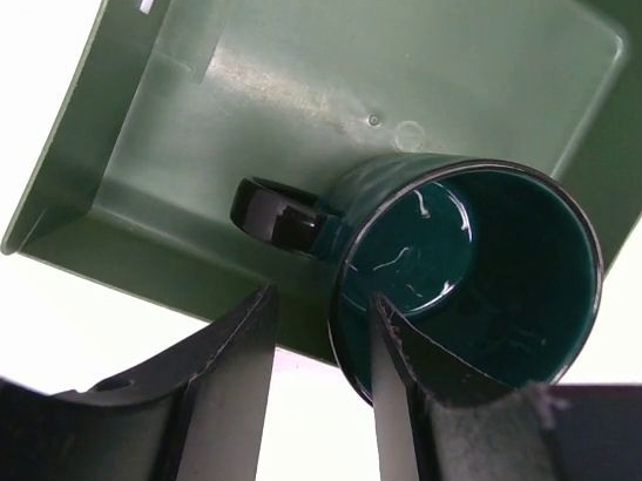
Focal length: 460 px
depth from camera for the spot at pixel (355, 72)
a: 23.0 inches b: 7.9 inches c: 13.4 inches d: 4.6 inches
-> b: 7.9 inches
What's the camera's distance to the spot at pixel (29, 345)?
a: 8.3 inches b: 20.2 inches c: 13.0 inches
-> a: 8.3 inches
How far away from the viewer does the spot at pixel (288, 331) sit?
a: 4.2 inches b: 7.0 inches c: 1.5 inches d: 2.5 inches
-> b: 7.0 inches
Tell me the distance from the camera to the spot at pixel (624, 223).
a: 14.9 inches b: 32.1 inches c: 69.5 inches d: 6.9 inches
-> d: 6.9 inches
